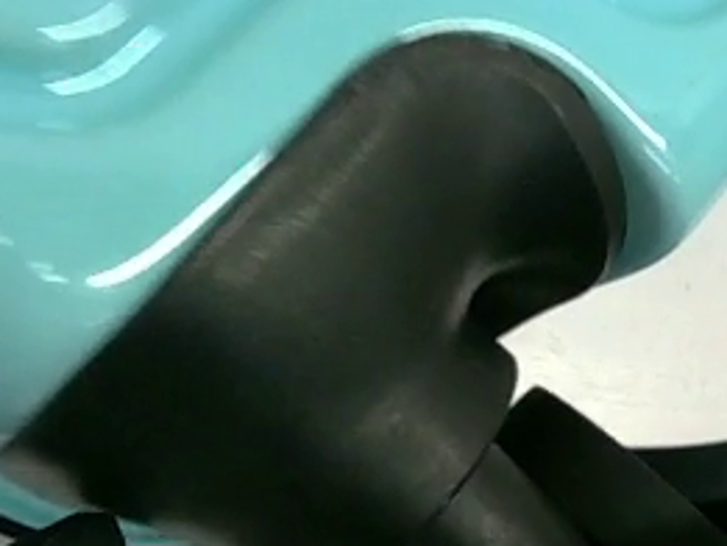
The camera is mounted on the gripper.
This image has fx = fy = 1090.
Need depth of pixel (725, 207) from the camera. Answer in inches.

Roughly 16.2 in

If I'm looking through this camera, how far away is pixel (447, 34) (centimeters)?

Roughly 12.3 cm

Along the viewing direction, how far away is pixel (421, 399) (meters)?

Roughly 0.122 m

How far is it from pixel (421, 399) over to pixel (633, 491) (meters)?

Roughly 0.069 m

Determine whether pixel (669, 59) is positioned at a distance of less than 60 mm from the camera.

No

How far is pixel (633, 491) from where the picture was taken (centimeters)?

Roughly 17.5 cm

